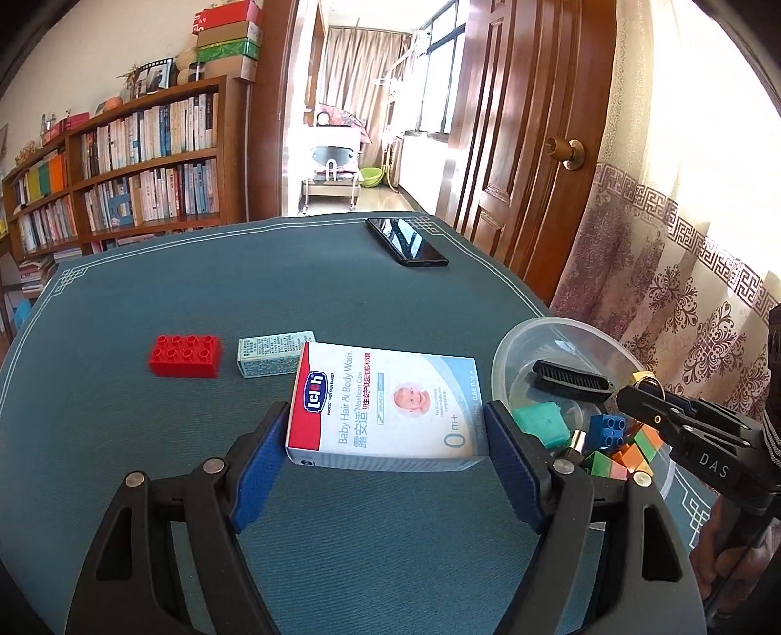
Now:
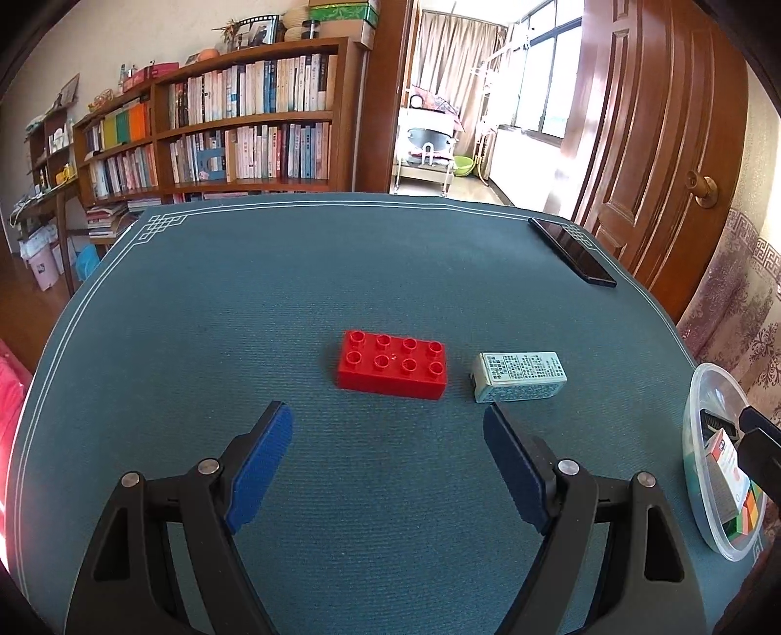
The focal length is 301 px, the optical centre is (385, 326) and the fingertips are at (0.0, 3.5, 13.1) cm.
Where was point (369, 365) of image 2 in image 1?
[165, 357]
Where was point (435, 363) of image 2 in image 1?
[204, 350]
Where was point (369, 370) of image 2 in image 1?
[165, 361]
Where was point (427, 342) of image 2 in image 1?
[205, 337]
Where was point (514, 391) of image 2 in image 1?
[266, 365]
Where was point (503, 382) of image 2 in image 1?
[251, 358]
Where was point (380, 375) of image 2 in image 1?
[171, 363]
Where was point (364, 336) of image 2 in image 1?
[167, 338]
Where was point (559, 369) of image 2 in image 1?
[308, 344]
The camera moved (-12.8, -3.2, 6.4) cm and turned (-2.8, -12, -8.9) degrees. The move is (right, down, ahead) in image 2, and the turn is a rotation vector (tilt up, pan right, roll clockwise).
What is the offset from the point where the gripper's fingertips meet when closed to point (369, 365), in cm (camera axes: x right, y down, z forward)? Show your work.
Match in image 1: (165, 357)
Lens distortion: too large to triangulate
Estimated depth ≈ 17.0 cm
Right of the camera = (x - centre x) * depth / focal length = (369 - 385) * 17.0 / 301 = -0.9 cm
Down from the camera = (y - centre y) * depth / focal length = (365 - 326) * 17.0 / 301 = 2.2 cm
From the fingertips = (right, down, depth) - fingertips = (-0.9, 2.2, 17.0) - (0.0, 3.5, 13.1) = (-0.9, -1.3, 3.9) cm
If I closed now, would that point be between the fingertips? no
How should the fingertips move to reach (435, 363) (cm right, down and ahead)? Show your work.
Match in image 1: (204, 350)
Lens distortion: too large to triangulate
Estimated depth ≈ 17.2 cm
Right of the camera = (x - centre x) * depth / focal length = (435 - 385) * 17.2 / 301 = 2.9 cm
Down from the camera = (y - centre y) * depth / focal length = (363 - 326) * 17.2 / 301 = 2.1 cm
From the fingertips = (right, down, depth) - fingertips = (2.9, 2.1, 17.2) - (0.0, 3.5, 13.1) = (2.9, -1.4, 4.1) cm
If I closed now, would that point be between the fingertips? no
